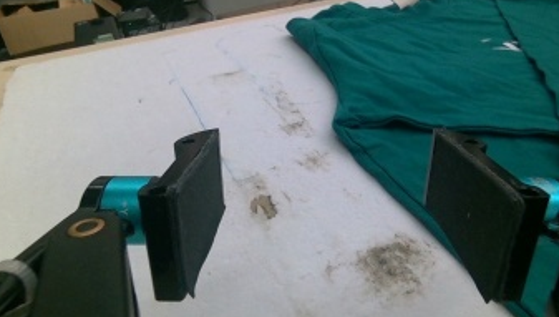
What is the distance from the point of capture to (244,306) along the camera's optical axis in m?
0.138

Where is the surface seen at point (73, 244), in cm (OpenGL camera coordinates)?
(-3.6, -1.5, -6.5)

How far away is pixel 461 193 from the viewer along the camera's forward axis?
0.089 meters

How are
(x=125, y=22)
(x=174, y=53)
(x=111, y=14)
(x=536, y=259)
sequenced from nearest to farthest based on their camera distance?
1. (x=536, y=259)
2. (x=174, y=53)
3. (x=125, y=22)
4. (x=111, y=14)

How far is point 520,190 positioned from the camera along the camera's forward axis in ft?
0.233

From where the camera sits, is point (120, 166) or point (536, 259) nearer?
point (536, 259)

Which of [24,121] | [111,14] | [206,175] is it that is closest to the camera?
[206,175]

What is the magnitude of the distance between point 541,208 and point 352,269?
88 mm

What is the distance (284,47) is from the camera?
33.8cm

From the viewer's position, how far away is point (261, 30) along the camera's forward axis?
0.378 m

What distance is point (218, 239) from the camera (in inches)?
6.44

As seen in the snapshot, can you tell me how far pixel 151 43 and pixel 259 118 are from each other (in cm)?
19.5

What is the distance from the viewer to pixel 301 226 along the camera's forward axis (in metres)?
0.166

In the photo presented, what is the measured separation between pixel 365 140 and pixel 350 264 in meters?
0.079

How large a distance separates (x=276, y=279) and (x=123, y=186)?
0.083 metres

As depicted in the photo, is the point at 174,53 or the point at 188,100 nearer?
the point at 188,100

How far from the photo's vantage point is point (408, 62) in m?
0.277

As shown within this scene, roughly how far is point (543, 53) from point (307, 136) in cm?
22.2

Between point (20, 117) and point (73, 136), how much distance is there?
0.205 ft

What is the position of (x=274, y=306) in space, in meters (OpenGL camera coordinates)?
(-0.002, -0.055, -0.137)

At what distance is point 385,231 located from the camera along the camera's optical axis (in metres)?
0.160

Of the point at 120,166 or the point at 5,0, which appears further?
the point at 5,0

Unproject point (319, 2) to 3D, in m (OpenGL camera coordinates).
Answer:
(0.056, 0.218, -0.496)
